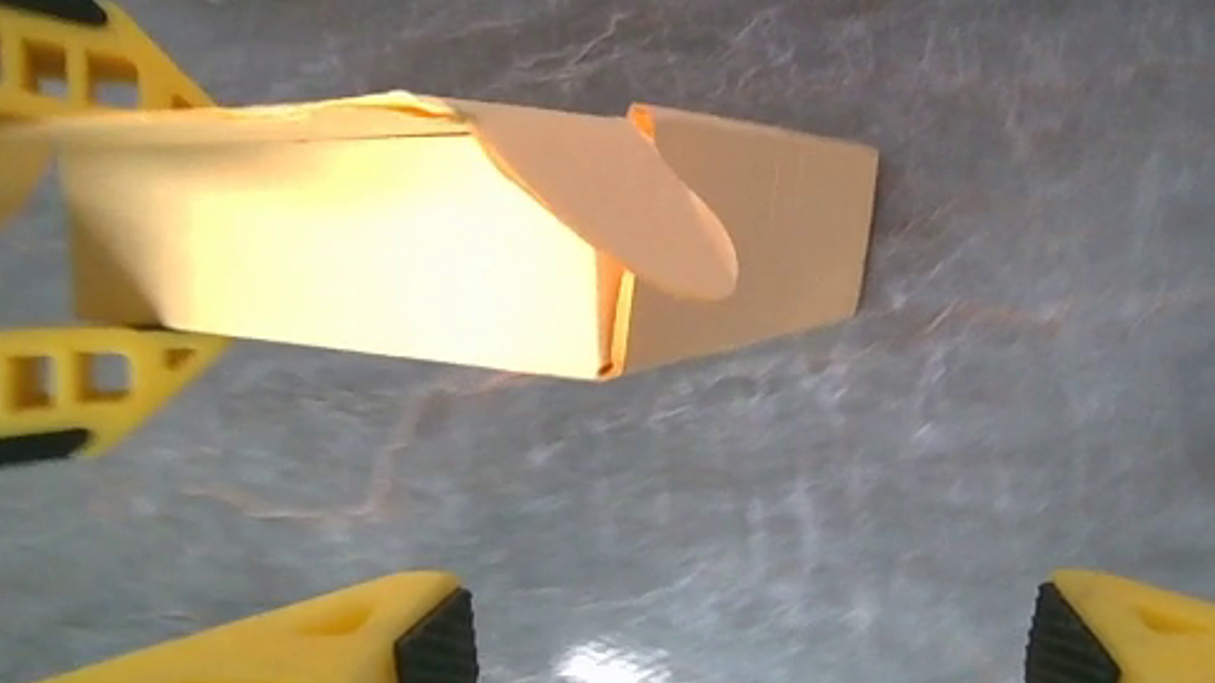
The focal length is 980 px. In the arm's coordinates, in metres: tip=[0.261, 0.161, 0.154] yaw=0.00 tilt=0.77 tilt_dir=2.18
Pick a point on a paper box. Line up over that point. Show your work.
Paper box: pixel (395, 225)
Spot straight below the gripper: (1057, 494)
Gap right in the image: about -0.083 m
Gap up in the image: about 0.049 m
Image right, in the arm's axes = (cos(yaw), sin(yaw)) = (cos(0.00), sin(0.00)) = (1.000, 0.000)
Image up, in the arm's axes = (-sin(yaw), cos(yaw)) = (0.000, 1.000)
Move = gap right * image right + gap up * image up = -0.083 * (1.000, 0.000) + 0.049 * (0.000, 1.000) = (-0.083, 0.049) m
Goal = tip + move = (0.261, 0.161) + (-0.083, 0.049) = (0.178, 0.210) m
Length of the move = sqrt((-0.083)^2 + 0.049^2) = 0.096 m
Lined up before moving (within 0.02 m)? 0.096 >= 0.02, so no
